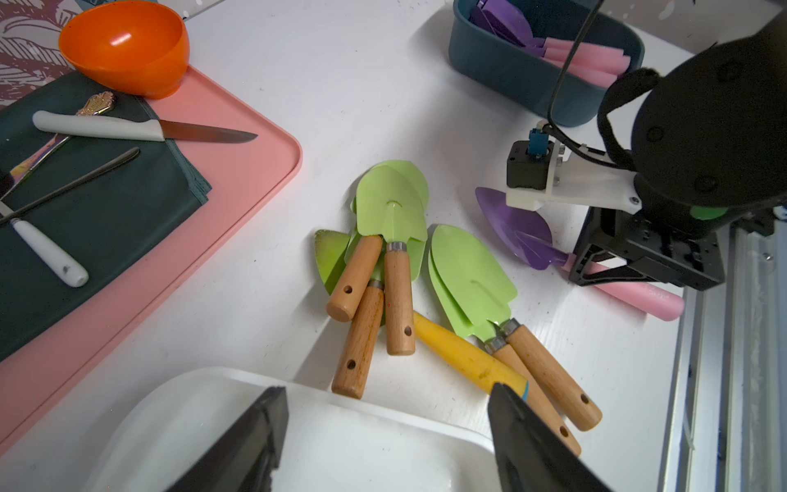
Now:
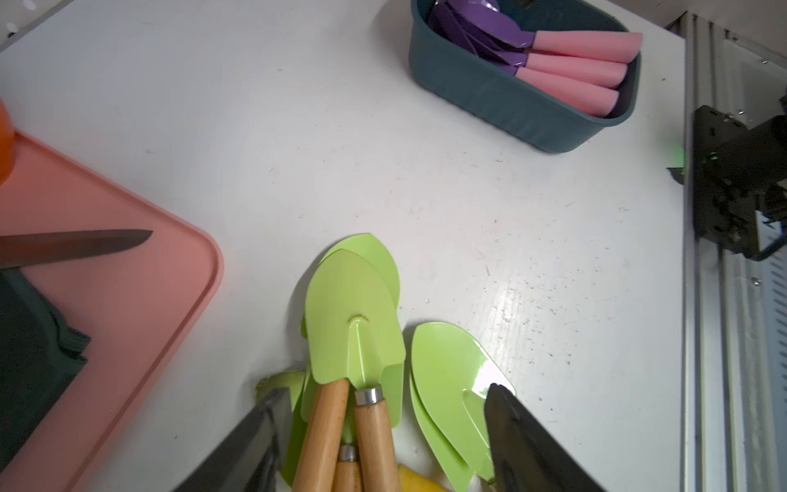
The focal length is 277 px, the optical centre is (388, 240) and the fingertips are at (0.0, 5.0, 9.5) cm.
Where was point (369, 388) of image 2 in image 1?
[397, 242]
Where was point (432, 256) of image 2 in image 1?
[456, 184]
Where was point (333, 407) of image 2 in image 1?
[370, 250]
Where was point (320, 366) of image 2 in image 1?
[363, 226]
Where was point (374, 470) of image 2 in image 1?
[394, 290]
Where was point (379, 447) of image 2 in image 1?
[401, 276]
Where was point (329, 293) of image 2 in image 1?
[374, 184]
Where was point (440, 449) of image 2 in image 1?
[449, 309]
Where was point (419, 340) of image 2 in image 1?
[438, 233]
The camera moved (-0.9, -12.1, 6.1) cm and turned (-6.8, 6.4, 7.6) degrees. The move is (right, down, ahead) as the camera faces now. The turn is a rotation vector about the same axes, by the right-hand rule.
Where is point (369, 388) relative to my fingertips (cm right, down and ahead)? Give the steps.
Match in image 1: (397, 242)
Lens distortion: small
Corrected for the turn = (397, 242) rotated by (6.8, -6.4, -7.6) degrees = (364, 210)
Parallax in y = 210 - 388 = -178 px
Pixels from centre = 210 - 240 = -30 px
Depth = (focal length · move down - pixels from centre · move ahead) / parallax = (277 · (-12.1) - (-30) · 6.1) / (-178) = (-3351.7 - (-183)) / (-178) = -3168.7 / (-178) = 17.8 cm
Right of the camera ≈ -1.2 cm
Down from the camera ≈ 9.0 cm
From the fingertips = (right, down, depth) - fingertips = (-1.2, 9.0, 17.8) - (0.0, 5.0, 9.5) = (-1.2, 4.0, 8.3) cm
Would closing now pinch that exact spot? no
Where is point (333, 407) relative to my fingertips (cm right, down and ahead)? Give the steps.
Match in image 1: (370, 250)
Lens distortion: small
Corrected for the turn = (370, 250) rotated by (6.8, -6.4, -7.6) degrees = (338, 221)
Parallax in y = 221 - 407 = -186 px
Pixels from centre = 221 - 240 = -19 px
Depth = (focal length · move down - pixels from centre · move ahead) / parallax = (277 · (-12.1) - (-19) · 6.1) / (-186) = (-3351.7 - (-115.9)) / (-186) = -3235.8 / (-186) = 17.4 cm
Right of the camera ≈ -3.5 cm
Down from the camera ≈ 9.9 cm
From the fingertips = (right, down, depth) - fingertips = (-3.5, 9.9, 17.4) - (0.0, 5.0, 9.5) = (-3.5, 4.9, 7.9) cm
Would closing now pinch that exact spot? no
